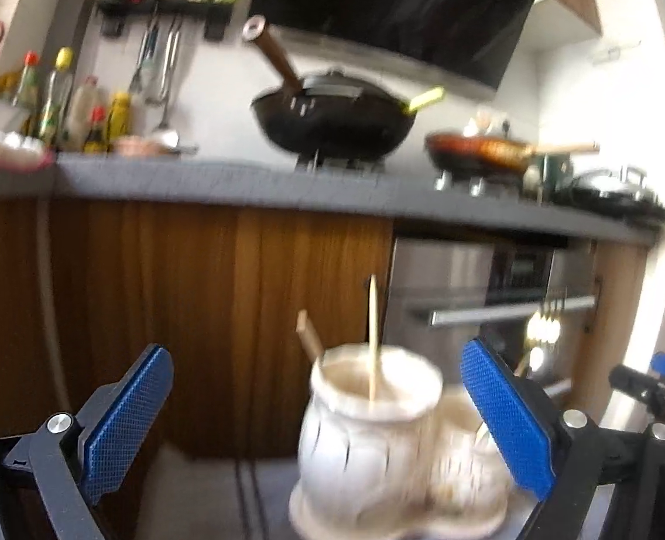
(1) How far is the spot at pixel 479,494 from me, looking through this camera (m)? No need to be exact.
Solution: around 0.20 metres
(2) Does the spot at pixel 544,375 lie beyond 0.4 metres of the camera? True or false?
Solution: true
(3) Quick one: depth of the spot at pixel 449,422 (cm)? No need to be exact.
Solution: around 24 centimetres
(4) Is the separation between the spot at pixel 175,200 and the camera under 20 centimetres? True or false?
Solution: false
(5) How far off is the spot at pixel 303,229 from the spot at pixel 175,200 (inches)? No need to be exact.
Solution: around 6 inches
